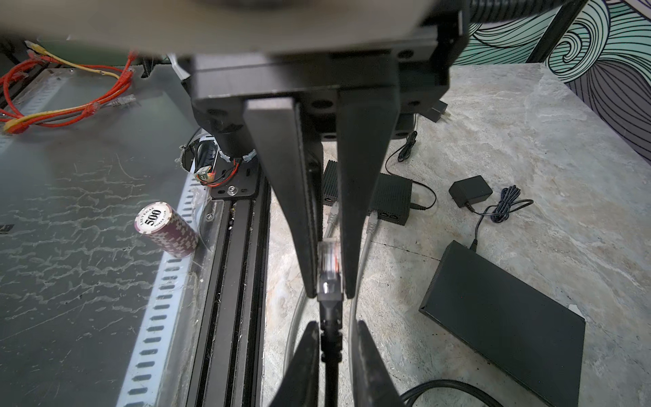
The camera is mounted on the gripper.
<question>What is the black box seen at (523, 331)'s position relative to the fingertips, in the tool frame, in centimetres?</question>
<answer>21.5cm right, 15.4cm down, 10.5cm forward</answer>
